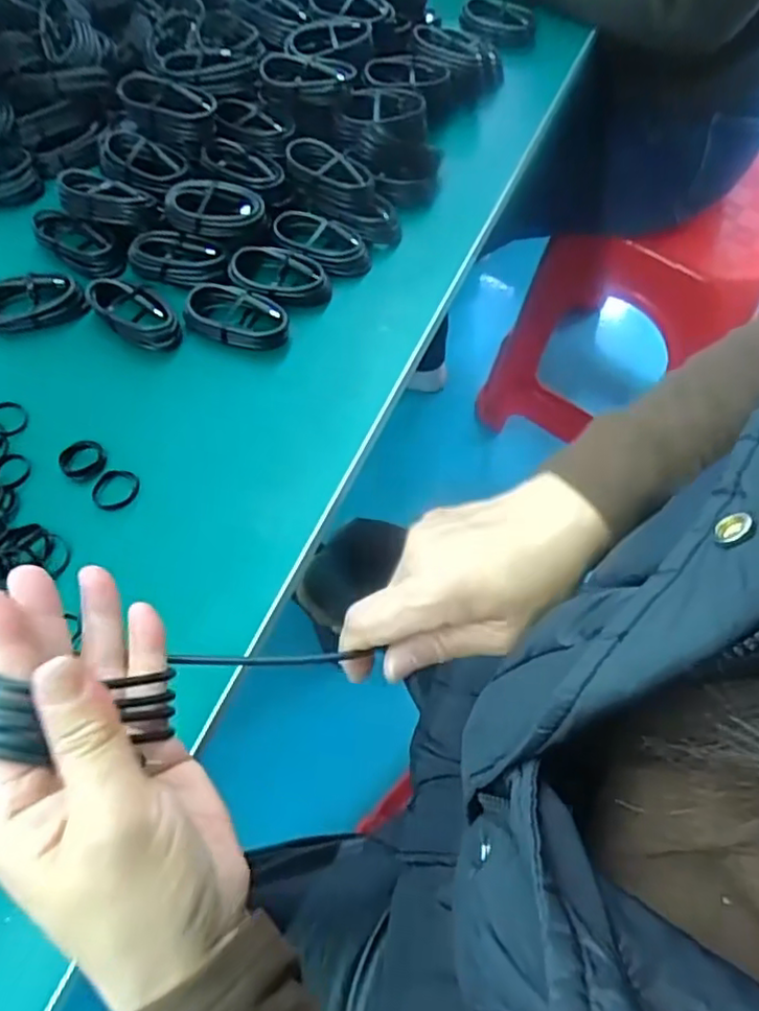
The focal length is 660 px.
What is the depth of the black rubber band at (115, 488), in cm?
40.6
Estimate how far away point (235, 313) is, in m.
0.446
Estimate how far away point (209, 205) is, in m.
0.466
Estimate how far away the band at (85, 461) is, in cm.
41.6
